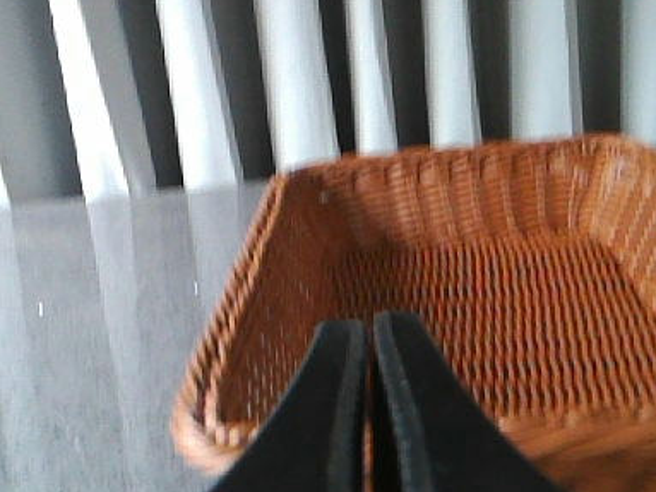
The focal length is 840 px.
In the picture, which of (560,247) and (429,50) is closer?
(560,247)

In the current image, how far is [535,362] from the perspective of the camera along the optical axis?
0.400 meters

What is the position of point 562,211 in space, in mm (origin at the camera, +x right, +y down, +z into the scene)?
(155, -22, 546)

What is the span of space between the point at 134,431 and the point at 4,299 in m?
0.227

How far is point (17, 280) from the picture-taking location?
63.2cm

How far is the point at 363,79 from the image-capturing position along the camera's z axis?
76.4 centimetres

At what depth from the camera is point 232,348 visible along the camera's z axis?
13.20 inches

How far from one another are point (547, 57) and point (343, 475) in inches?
28.52

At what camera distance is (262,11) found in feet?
2.469

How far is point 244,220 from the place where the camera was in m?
0.698

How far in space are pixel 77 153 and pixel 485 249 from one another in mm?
473

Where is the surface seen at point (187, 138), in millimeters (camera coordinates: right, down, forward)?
(-132, -101, 792)

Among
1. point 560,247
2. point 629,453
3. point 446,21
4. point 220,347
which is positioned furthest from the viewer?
point 446,21

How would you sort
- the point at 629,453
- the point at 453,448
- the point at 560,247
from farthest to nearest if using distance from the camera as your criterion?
the point at 560,247 > the point at 629,453 > the point at 453,448

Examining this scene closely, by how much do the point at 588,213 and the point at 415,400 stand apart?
0.481 meters

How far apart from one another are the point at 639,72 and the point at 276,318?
51.6 centimetres

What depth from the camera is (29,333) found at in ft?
1.772

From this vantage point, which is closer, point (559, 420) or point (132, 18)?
point (559, 420)

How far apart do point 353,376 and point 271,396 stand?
261mm

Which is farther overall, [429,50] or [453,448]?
[429,50]

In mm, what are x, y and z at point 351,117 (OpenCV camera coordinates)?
(22, -122, 791)

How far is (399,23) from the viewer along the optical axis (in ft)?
2.500

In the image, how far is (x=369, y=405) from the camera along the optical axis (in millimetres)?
106
